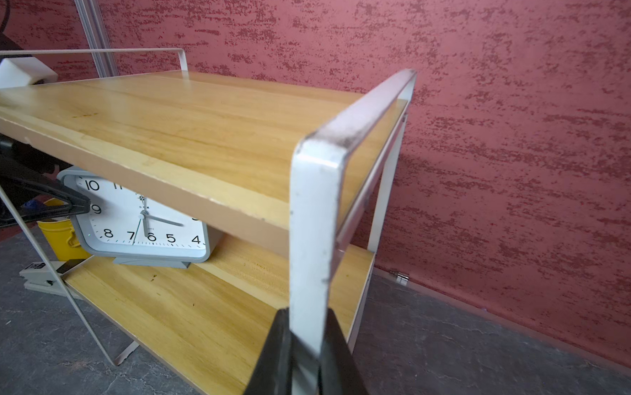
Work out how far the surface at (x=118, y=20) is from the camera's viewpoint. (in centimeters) approx. 52.5 centimeters
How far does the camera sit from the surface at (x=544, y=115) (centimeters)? approx. 31.5 centimeters
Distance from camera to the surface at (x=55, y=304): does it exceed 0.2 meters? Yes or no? yes
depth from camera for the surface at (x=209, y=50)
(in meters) approx. 0.461 meters
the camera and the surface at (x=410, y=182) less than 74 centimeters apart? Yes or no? yes
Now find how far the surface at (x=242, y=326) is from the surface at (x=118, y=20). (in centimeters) approx. 70.7 centimeters
